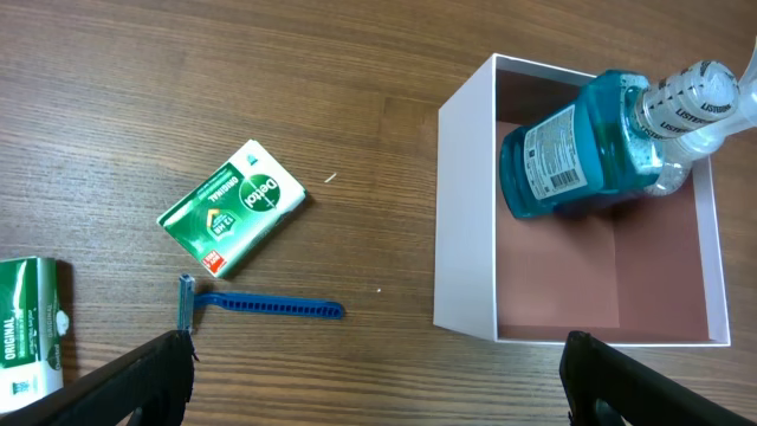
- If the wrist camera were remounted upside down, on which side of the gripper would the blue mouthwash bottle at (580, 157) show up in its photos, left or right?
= left
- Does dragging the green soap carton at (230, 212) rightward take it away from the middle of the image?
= no
